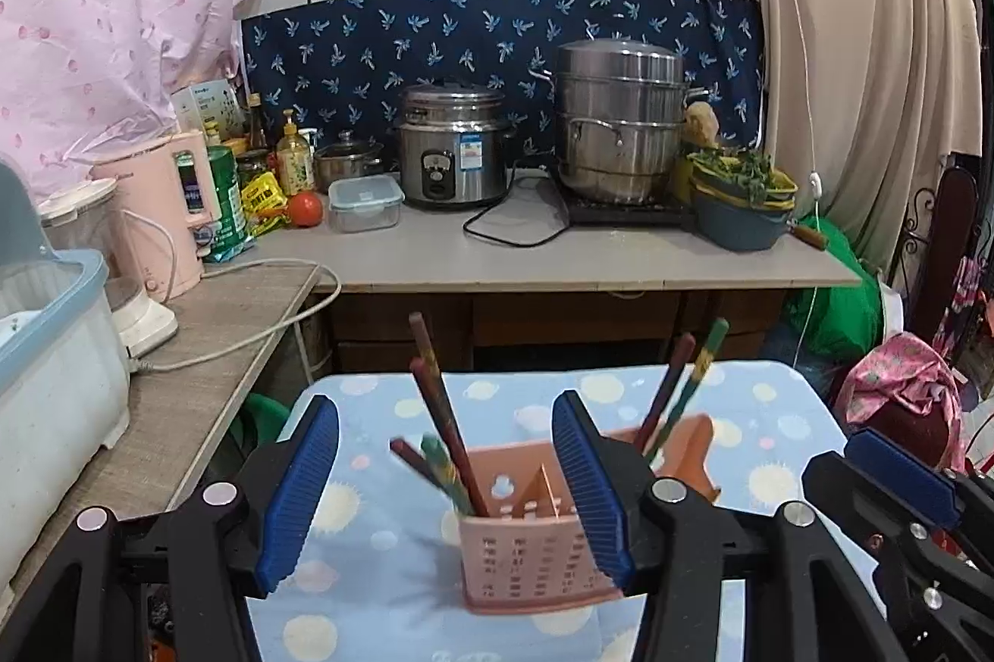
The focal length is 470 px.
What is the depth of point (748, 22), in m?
0.93
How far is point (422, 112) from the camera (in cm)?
93.1
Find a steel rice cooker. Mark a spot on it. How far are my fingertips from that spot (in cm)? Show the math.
Where the fingertips would meet: pixel (441, 399), depth ≈ 13.1 cm
Steel rice cooker: pixel (451, 127), depth ≈ 92.0 cm
Forward = object depth − fingertip depth = 92.0 − 13.1 = 78.9 cm
Right of the fingertips ≈ 1.8 cm
Down from the fingertips ≈ -34.3 cm
Total distance = √(forward² + right² + down²) = √(78.9² + 1.8² + (-34.3)²) = 86.1 cm
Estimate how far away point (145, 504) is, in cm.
32.0
